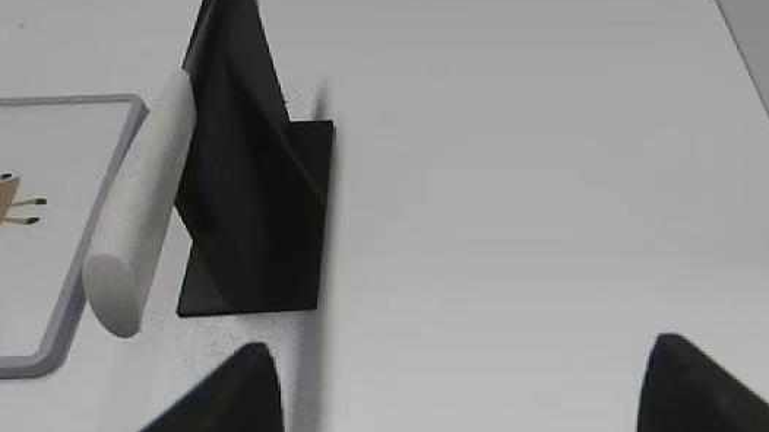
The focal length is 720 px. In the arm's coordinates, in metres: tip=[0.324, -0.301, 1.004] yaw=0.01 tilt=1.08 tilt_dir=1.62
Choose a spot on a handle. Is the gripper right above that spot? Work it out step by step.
Handle: pixel (139, 216)
Spot straight below the gripper: below the image
Error right in the image ≈ -0.120 m
Error up in the image ≈ 0.115 m
Image right, in the arm's axes = (cos(yaw), sin(yaw)) = (cos(0.01), sin(0.01)) = (1.000, 0.010)
Image up, in the arm's axes = (-sin(yaw), cos(yaw)) = (-0.010, 1.000)
Move = error right × image right + error up × image up = -0.120 × (1.000, 0.010) + 0.115 × (-0.010, 1.000) = (-0.121, 0.114) m
Target = tip + move = (0.324, -0.301) + (-0.121, 0.114) = (0.203, -0.187) m
Distance to move = √((-0.121)² + 0.114²) = 0.166 m
Lined up (within 0.02 m)? 0.166 ≥ 0.02, so no
